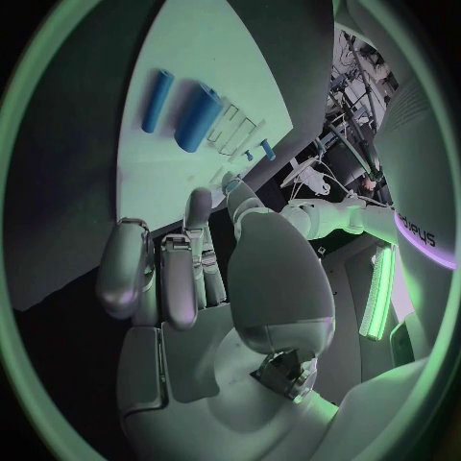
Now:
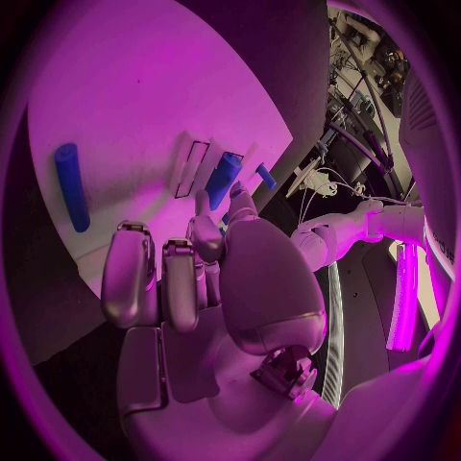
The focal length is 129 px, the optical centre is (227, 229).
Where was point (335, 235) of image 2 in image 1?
[319, 215]
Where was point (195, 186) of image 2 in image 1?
[220, 137]
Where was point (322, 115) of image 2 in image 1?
[321, 115]
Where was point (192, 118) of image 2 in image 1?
[232, 90]
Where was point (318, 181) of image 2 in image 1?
[313, 179]
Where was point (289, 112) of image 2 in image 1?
[292, 105]
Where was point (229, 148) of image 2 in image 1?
[248, 116]
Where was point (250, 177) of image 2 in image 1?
[255, 148]
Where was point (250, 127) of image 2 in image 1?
[262, 108]
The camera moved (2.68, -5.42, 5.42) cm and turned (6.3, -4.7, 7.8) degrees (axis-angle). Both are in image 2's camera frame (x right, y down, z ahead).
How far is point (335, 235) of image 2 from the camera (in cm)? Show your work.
Same point in image 1: (319, 215)
Lens distortion: too large to triangulate
Estimated depth ~ 27.3 cm
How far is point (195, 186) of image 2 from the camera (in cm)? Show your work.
Same point in image 1: (220, 137)
Lens distortion: too large to triangulate
Estimated depth ~ 13.8 cm
